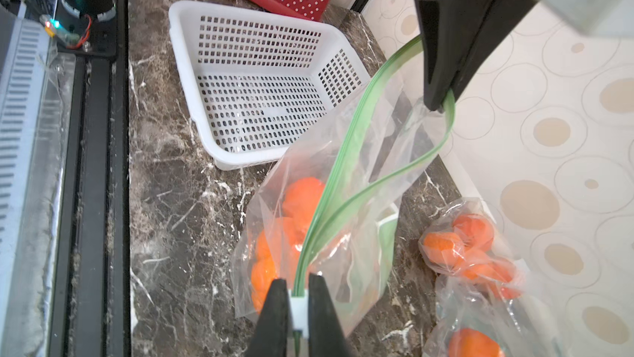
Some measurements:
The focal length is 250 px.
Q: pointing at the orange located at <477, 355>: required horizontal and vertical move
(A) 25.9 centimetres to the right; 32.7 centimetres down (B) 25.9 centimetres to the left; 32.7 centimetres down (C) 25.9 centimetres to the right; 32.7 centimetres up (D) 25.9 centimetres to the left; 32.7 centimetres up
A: A
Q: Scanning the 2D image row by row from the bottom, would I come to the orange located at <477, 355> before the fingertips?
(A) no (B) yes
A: B
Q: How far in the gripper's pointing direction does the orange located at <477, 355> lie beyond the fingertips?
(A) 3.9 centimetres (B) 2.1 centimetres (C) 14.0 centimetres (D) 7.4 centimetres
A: C
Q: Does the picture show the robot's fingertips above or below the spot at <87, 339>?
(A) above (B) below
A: A
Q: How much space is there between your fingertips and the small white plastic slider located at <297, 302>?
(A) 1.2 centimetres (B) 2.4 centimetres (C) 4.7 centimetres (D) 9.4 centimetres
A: A
